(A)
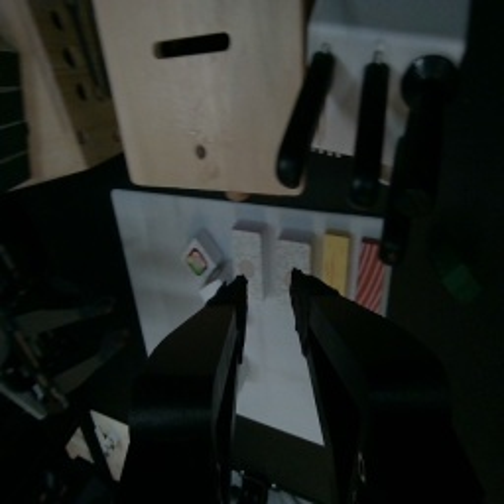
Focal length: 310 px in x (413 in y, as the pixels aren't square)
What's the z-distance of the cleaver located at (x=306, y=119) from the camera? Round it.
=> Approx. 14 cm.
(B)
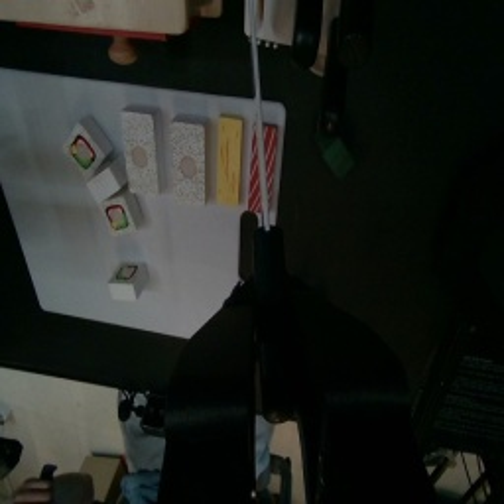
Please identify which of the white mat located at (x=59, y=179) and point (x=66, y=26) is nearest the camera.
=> Point (x=66, y=26).
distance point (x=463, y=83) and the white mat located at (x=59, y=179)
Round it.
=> Approx. 45 cm.
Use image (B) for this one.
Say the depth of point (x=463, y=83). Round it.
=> Approx. 28 cm.
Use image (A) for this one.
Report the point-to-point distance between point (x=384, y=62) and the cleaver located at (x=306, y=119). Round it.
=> Approx. 4 cm.
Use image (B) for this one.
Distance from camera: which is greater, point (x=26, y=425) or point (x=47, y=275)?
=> Point (x=26, y=425).
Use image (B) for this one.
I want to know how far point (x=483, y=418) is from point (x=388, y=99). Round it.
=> Approx. 39 cm.
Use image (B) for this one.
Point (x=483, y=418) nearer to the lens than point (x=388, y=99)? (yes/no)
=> No.
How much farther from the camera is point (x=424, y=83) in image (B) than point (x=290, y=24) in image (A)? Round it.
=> 11 cm.
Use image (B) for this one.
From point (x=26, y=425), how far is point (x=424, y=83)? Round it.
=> Approx. 239 cm.
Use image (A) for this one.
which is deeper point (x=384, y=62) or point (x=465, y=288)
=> Point (x=465, y=288).
